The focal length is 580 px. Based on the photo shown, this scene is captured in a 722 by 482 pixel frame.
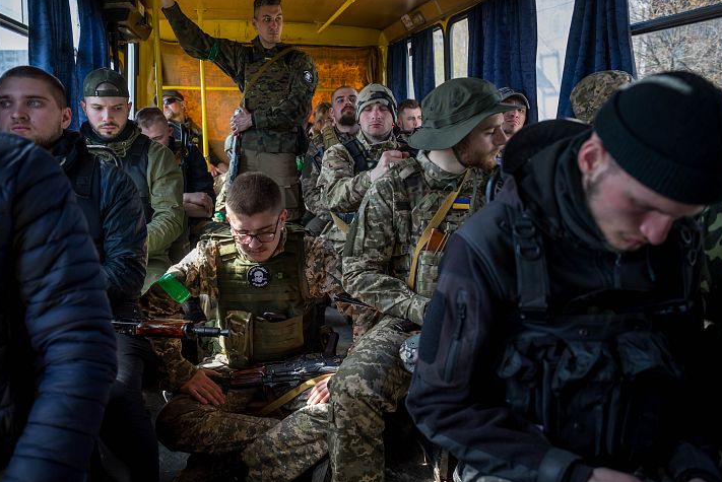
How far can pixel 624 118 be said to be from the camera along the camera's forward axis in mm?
1122

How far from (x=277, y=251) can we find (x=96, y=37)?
3718mm

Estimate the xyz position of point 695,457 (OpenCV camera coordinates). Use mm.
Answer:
(754, 488, 1313)

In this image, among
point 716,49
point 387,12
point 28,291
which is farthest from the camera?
point 387,12

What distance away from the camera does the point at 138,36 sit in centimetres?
587

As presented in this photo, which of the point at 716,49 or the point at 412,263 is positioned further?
the point at 716,49

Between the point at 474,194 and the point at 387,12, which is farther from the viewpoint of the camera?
the point at 387,12

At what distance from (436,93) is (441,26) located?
4.89 m

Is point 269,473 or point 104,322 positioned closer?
point 104,322

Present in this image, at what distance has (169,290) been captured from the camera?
7.84ft

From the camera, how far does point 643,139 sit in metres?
1.08

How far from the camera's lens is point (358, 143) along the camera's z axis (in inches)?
165

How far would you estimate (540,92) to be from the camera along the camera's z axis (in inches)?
213

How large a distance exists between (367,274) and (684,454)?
4.62ft

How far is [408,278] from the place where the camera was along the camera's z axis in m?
2.51

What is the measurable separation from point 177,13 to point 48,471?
420 cm

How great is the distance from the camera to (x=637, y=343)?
1.25m

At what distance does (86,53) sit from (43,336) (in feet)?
15.2

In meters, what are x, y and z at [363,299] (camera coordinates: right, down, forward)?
(0.01, 0.25, 2.48)

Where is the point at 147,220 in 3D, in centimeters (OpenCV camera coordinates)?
(-129, -12, 351)

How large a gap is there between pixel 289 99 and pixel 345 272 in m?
2.76

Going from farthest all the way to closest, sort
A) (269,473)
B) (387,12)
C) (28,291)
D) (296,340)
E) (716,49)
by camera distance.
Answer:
(387,12), (716,49), (296,340), (269,473), (28,291)

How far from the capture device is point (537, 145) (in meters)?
1.43
